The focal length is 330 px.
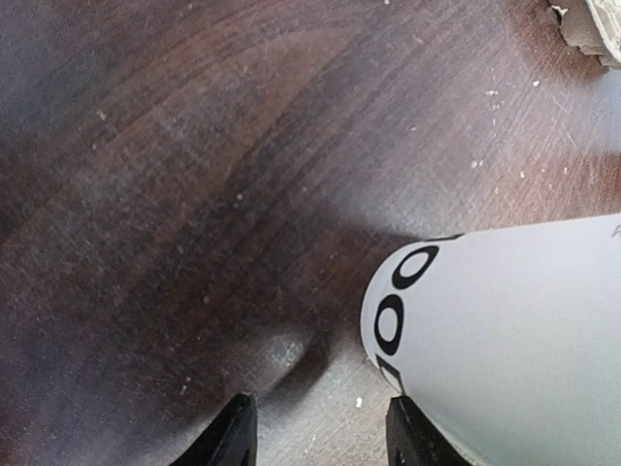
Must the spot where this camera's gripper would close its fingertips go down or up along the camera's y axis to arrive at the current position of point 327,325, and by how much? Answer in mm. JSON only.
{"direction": "up", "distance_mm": 22}

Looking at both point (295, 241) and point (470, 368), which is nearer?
point (470, 368)

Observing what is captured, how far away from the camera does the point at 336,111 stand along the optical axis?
11.6 cm

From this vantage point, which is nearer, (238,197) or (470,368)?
(470,368)

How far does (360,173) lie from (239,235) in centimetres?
5.1

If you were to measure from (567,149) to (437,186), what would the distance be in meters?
0.15

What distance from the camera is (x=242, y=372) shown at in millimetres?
106

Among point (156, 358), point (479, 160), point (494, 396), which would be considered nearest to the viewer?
point (494, 396)

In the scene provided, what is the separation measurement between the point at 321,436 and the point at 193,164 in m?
0.11

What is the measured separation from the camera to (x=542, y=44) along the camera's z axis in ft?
0.59

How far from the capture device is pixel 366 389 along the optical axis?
12.4 centimetres

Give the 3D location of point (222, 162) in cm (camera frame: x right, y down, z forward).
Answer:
(-3.2, -2.6, 10.2)

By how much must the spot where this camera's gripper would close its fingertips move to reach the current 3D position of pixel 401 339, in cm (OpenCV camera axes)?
(2.3, -2.5, -0.2)

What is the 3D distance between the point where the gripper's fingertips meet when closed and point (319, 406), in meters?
0.03

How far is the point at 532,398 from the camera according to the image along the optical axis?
0.05m

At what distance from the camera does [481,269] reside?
7.3 cm

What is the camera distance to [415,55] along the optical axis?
130 mm

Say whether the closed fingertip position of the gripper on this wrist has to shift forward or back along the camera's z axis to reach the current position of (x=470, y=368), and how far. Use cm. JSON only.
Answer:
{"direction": "back", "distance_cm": 2.9}

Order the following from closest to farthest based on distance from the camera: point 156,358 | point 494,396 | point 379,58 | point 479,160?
point 494,396 → point 156,358 → point 379,58 → point 479,160

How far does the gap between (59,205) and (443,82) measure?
167 millimetres

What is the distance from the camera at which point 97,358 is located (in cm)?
8.7

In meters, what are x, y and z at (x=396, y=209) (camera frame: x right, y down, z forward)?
(0.031, -0.013, 0.127)

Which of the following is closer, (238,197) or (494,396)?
(494,396)

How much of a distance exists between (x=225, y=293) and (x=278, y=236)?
1.03 inches

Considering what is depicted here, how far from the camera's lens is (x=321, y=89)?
0.11 metres

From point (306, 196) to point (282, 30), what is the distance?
6.6 centimetres

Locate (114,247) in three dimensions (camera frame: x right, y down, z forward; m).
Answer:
(-0.064, 0.001, 0.089)
